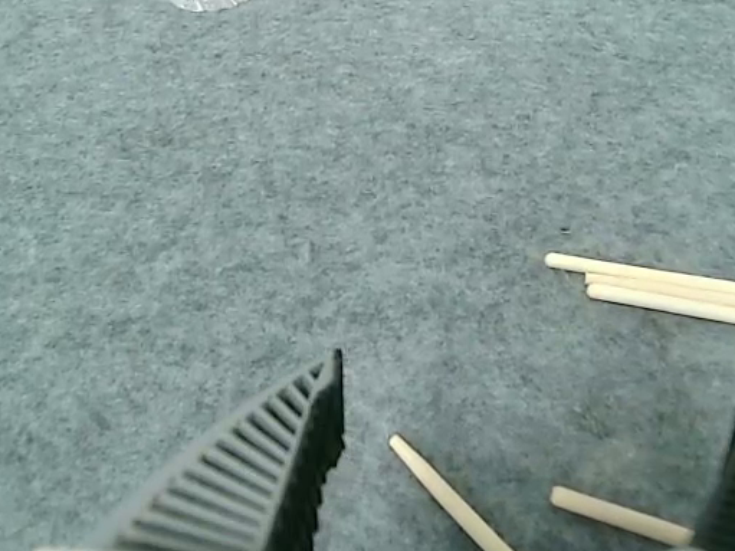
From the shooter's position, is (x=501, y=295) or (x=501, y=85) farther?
(x=501, y=85)

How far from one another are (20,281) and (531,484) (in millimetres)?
192

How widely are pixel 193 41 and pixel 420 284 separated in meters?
0.19

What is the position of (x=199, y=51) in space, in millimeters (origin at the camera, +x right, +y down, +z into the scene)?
(-84, -112, 325)

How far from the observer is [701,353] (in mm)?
209

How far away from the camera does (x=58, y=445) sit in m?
0.20

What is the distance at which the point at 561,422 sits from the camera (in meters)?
0.20

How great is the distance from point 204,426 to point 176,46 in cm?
20.9

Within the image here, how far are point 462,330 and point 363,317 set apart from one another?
0.113 ft

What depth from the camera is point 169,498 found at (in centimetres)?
8.6

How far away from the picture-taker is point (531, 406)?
0.661 feet

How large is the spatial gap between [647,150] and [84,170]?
236 mm

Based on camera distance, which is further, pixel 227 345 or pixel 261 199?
pixel 261 199

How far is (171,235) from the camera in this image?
253 mm

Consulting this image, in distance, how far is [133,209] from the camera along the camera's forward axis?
26.2 cm

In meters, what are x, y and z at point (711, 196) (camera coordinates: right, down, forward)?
(0.134, -0.031, 0.248)

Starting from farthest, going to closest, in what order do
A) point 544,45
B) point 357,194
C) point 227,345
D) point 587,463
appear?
1. point 544,45
2. point 357,194
3. point 227,345
4. point 587,463

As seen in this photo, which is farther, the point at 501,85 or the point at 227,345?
the point at 501,85

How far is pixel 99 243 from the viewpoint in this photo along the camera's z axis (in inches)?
9.94

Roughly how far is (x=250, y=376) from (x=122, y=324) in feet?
0.17

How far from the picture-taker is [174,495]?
0.09 metres

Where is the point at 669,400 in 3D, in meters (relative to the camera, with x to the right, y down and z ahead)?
(0.094, 0.039, 0.200)

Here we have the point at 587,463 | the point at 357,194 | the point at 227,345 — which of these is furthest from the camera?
the point at 357,194
